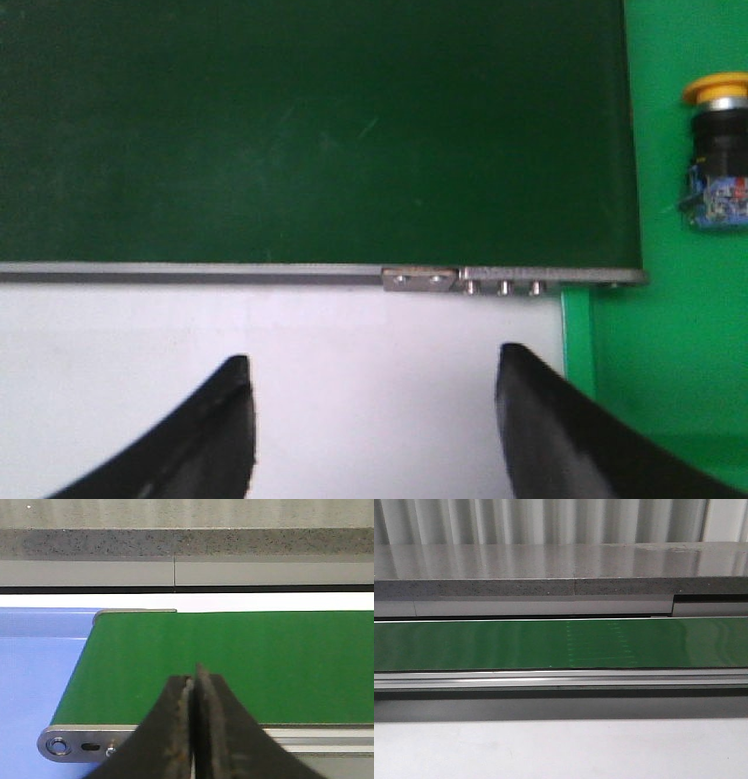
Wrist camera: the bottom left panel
Is the green belt at pixel (274, 667) nearer to the point the photo was taken from than point (196, 772)?
(A) Yes
(B) No
B
Is point (226, 566) more than 50 inches from where the picture was taken?
(A) Yes
(B) No
B
whats closer to the camera point (181, 771) or point (362, 546)
(A) point (362, 546)
(B) point (181, 771)
B
What's the distance to point (4, 727) from the camera position?
(A) 14.2 inches
(B) 66.0 inches
(C) 30.6 inches
A
How much distance separates the camera from point (124, 643)?
(A) 29.4 inches
(B) 6.3 inches
(C) 13.6 inches
C
the depth at point (251, 666)?
(A) 12.3 inches
(B) 29.1 inches
(C) 18.9 inches
A
